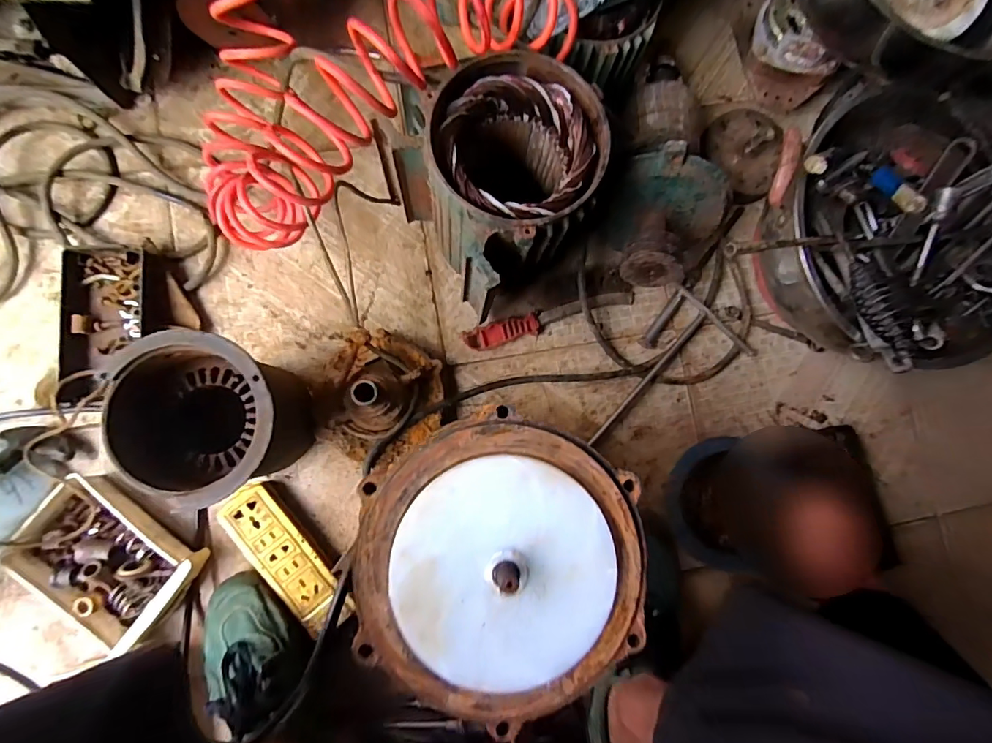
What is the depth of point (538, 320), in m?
0.628
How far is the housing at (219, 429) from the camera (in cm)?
51.0
